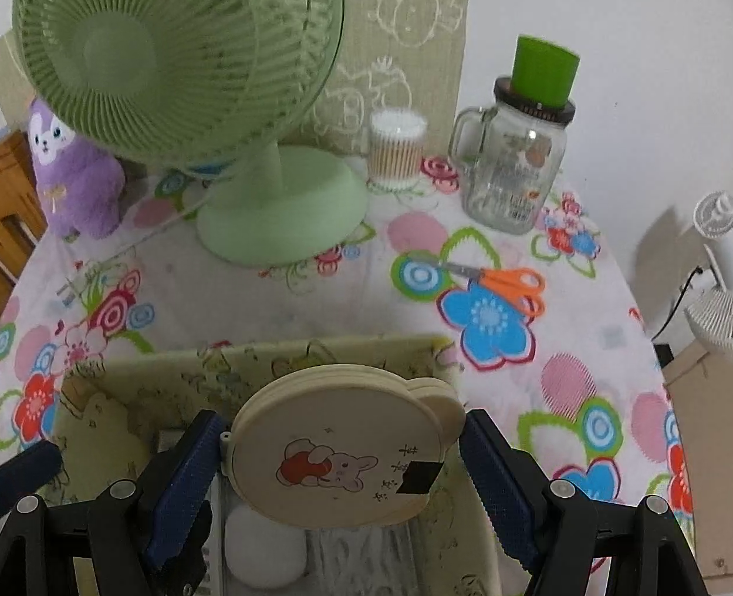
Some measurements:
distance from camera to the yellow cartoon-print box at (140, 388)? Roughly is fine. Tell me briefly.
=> About 0.15 m from the camera.
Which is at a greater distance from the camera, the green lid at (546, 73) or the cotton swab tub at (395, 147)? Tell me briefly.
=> the cotton swab tub
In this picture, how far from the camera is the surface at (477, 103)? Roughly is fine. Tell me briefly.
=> Depth: 0.37 m.
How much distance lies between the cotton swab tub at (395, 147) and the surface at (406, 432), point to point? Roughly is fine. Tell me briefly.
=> About 0.29 m apart.
